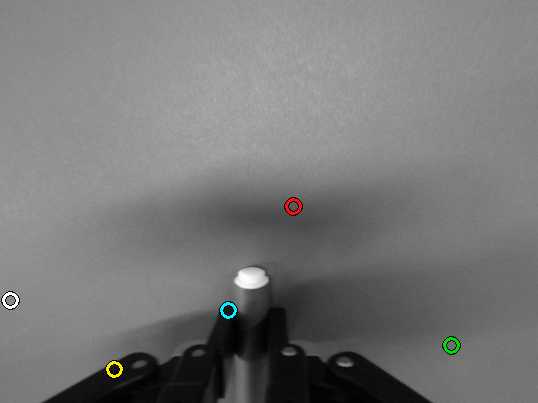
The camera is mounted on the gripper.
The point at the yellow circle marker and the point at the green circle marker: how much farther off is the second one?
approx. 4.6 centimeters
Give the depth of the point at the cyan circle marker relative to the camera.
approx. 15.3 centimeters
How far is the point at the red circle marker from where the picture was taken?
approx. 14.0 centimeters
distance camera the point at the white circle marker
approx. 15.0 centimeters
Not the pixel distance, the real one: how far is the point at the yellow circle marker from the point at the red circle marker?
approx. 8.8 centimeters
